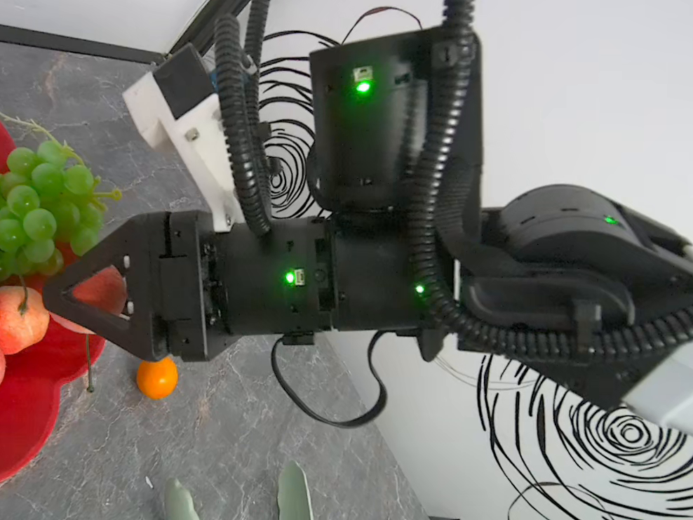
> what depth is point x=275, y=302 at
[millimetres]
224mm.
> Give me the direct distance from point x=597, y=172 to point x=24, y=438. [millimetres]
570mm.
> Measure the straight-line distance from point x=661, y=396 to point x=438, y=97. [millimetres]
129mm.
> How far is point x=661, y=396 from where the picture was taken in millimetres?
200mm.
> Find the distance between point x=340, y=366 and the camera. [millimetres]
623mm.
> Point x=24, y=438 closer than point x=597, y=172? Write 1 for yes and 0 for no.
1
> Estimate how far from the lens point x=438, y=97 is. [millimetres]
191mm.
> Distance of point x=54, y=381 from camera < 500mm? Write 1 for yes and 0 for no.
1
